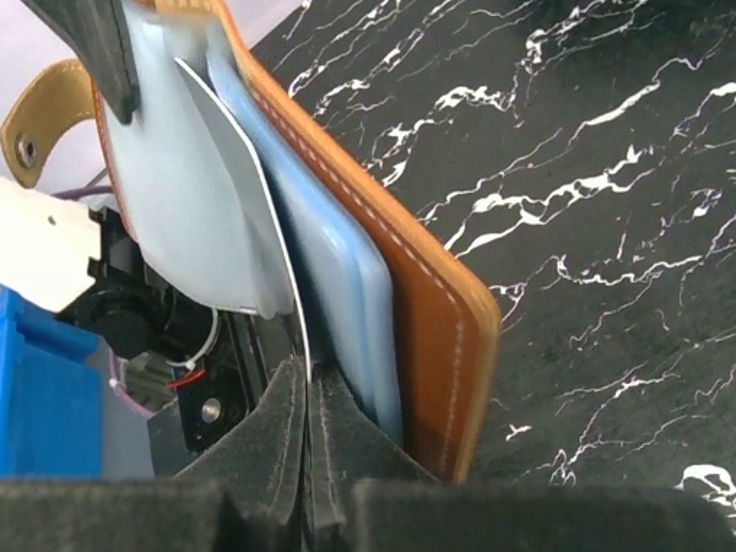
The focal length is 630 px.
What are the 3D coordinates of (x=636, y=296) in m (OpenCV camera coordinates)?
(0.153, 0.012, 0.373)

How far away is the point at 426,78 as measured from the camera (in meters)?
0.53

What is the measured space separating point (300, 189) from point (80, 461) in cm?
51.2

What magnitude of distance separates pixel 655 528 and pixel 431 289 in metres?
0.07

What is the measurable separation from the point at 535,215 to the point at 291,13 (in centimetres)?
39.2

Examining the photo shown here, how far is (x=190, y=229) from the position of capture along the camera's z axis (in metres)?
0.17

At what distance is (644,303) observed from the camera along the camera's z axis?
36.9 cm

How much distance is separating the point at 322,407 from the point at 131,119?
0.09 meters

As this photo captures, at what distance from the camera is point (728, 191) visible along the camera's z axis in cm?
37.0

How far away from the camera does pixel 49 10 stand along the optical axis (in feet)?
0.51

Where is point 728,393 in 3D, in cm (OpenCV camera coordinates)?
(18.1, 6.0, 33.0)

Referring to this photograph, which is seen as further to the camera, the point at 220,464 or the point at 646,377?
the point at 646,377

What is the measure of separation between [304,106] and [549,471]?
0.40 meters

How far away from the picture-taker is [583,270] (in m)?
0.40

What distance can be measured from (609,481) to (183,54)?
310mm

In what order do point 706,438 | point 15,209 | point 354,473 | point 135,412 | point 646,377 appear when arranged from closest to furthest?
point 354,473
point 706,438
point 646,377
point 15,209
point 135,412

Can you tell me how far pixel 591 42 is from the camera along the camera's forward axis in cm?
45.9

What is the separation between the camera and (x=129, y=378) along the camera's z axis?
56.6 cm

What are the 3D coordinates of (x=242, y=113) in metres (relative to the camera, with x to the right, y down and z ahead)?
(-0.025, -0.032, 0.122)

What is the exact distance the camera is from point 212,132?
139 mm

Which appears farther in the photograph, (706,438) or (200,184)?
(706,438)

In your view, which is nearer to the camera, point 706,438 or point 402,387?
point 402,387

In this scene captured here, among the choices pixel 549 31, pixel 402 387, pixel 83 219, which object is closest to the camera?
pixel 402 387
